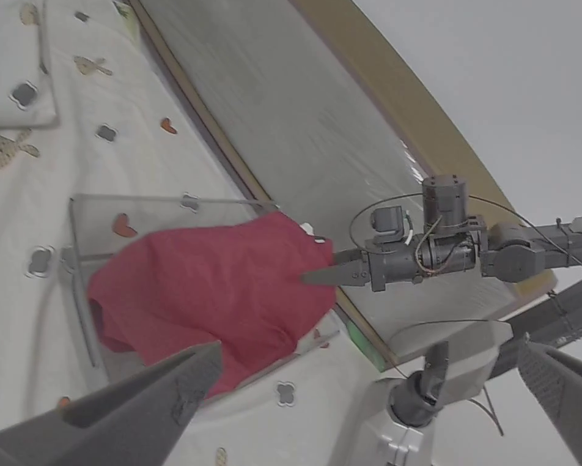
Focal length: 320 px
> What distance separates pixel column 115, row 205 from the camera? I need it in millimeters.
483 mm
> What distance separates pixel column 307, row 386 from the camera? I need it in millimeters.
542 mm
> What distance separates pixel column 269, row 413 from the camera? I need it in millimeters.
468 mm
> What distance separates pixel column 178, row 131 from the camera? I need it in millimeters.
664 mm
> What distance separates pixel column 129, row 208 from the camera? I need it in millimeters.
498 mm
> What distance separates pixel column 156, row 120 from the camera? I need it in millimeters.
631 mm
